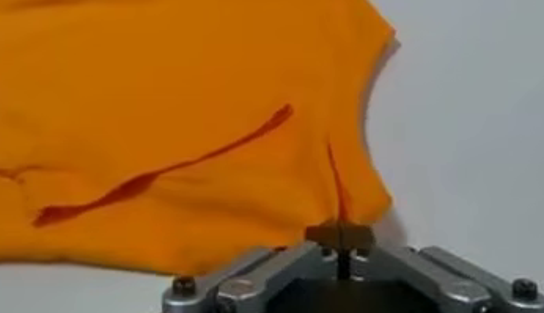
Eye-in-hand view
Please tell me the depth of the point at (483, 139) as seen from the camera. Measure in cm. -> Around 28.3 cm
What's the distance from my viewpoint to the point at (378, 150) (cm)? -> Around 29.5 cm
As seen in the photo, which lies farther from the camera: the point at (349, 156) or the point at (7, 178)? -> The point at (7, 178)
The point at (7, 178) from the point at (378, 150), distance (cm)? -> Around 22.7 cm
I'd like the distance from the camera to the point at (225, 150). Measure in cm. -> Around 30.7 cm
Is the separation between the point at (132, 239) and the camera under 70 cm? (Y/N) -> Y
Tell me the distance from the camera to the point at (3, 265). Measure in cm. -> Around 29.5 cm
